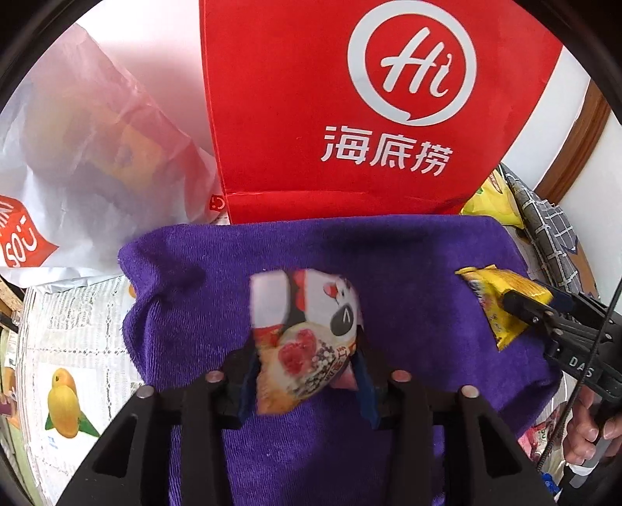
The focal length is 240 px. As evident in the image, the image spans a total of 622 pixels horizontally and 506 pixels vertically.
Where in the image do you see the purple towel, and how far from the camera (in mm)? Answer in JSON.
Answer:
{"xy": [194, 296], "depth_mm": 143}

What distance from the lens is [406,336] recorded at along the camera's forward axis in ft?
0.536

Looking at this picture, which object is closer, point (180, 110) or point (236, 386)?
point (236, 386)

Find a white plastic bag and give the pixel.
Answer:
[89,156]

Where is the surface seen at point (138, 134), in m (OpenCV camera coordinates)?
(-0.107, -0.086, 0.104)

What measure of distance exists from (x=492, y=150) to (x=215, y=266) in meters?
0.232

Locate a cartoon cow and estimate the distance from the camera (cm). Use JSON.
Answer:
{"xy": [307, 331], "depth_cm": 8.9}

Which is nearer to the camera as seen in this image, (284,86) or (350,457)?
(284,86)

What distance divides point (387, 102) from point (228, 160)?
101 mm

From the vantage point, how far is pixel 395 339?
16.1 cm

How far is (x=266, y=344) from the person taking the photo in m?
0.090

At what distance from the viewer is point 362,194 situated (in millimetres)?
168

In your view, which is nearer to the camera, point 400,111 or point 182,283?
point 400,111

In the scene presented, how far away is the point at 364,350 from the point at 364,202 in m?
0.119

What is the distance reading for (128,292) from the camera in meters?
0.155

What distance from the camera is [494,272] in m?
0.162

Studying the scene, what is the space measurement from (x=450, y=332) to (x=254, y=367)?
16.2 cm

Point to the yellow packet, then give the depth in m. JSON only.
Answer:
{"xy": [502, 304], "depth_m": 0.153}

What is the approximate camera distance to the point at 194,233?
0.145 meters

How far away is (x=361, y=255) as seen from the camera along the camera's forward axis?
189 millimetres

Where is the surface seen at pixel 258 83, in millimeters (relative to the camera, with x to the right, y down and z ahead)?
(-24, -94, 91)
